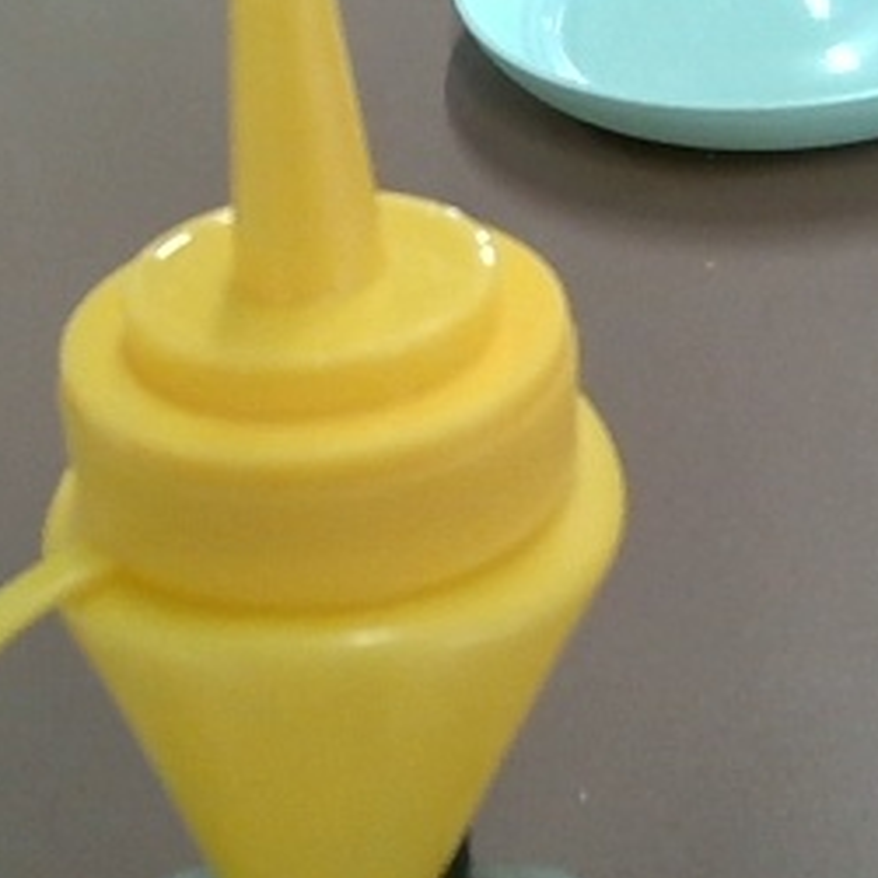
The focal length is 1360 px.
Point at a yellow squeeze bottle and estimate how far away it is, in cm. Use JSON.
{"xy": [344, 501], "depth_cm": 8.9}
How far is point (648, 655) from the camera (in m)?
0.241
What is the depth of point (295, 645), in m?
0.092
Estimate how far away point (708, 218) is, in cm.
33.0
